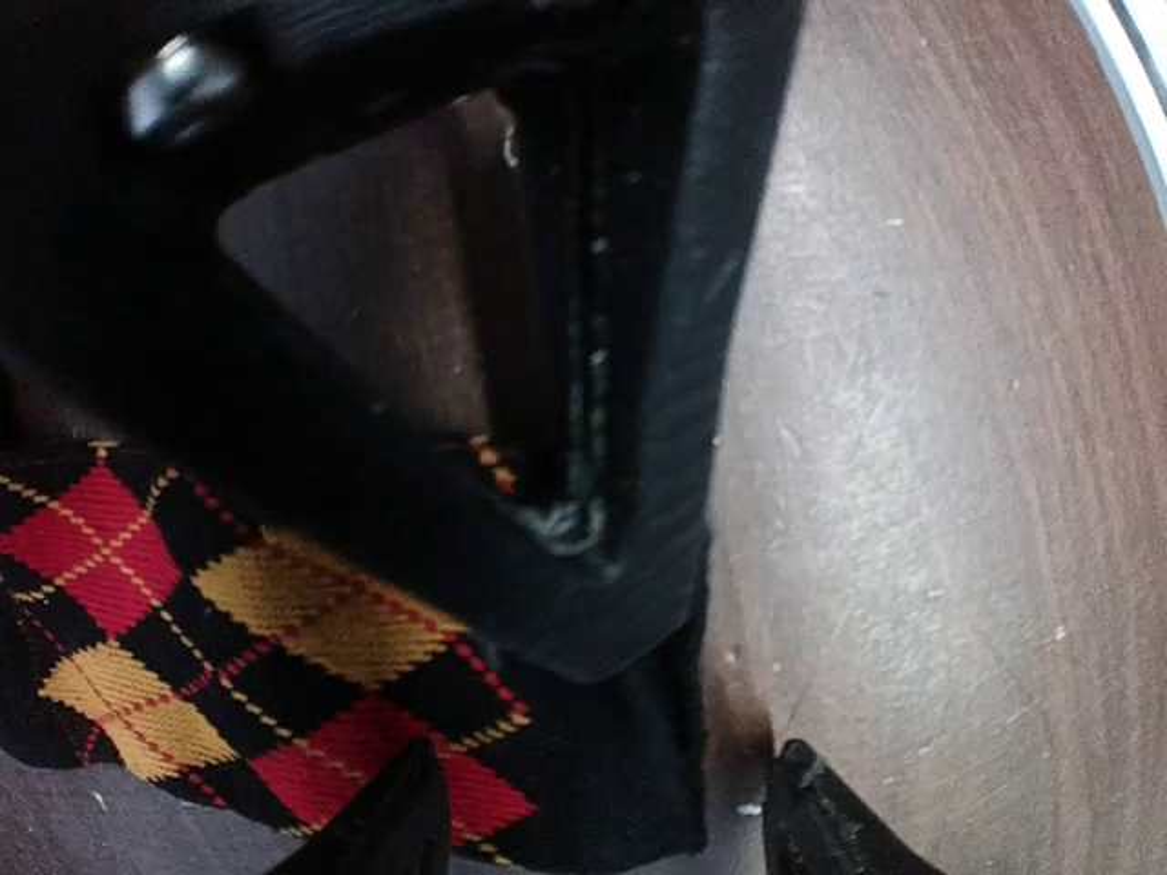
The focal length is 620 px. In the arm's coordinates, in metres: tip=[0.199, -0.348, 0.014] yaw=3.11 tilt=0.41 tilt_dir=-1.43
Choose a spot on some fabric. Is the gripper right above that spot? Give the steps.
Fabric: pixel (188, 646)
Where the gripper would land: (607, 766)
Gap right in the image ≈ -0.079 m
Gap up in the image ≈ 0.017 m
Image right, in the arm's axes = (cos(yaw), sin(yaw)) = (cos(3.11), sin(3.11)) = (-1.000, 0.032)
Image up, in the arm's axes = (-sin(yaw), cos(yaw)) = (-0.032, -1.000)
Move = gap right · image right + gap up · image up = -0.079 · (-1.000, 0.032) + 0.017 · (-0.032, -1.000) = (0.078, -0.020) m
Target = tip + move = (0.199, -0.348) + (0.078, -0.020) = (0.277, -0.368) m
Distance to move = √(0.078² + (-0.020)²) = 0.081 m
Lined up (within 0.02 m)? 0.081 ≥ 0.02, so no
